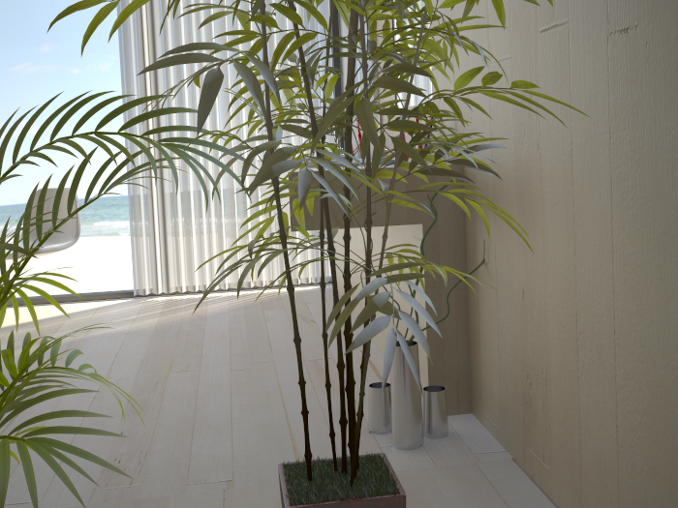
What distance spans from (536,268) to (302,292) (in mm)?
3040

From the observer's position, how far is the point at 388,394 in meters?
2.54

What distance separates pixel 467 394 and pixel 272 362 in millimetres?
1009

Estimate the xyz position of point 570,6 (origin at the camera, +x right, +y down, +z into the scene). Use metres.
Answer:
(0.47, -0.50, 1.70)

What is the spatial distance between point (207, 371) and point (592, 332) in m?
1.94

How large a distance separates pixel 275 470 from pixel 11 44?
13.7 m

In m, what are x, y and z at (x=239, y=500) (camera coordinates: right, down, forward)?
(-0.24, 0.60, 2.13)

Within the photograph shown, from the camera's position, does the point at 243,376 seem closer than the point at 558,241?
No

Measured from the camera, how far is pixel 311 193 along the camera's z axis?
1.48 metres

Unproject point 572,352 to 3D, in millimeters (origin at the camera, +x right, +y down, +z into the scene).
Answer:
(501, 211, 1832)

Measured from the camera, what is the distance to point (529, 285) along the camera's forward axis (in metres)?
2.07

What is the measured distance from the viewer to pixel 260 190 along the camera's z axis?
15.6 feet

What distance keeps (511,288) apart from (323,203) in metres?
0.85

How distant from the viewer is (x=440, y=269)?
1573mm

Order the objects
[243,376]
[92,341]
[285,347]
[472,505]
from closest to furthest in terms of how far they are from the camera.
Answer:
[472,505], [243,376], [285,347], [92,341]

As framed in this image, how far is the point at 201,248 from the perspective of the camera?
497cm

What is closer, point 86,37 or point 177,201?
point 86,37

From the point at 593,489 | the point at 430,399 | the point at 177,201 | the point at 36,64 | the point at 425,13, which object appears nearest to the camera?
the point at 425,13

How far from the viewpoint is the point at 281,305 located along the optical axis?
4.62 m

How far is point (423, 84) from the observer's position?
3036 millimetres

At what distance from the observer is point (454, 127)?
8.68 feet

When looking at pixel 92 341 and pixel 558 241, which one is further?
pixel 92 341

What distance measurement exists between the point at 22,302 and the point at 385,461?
12.7 feet
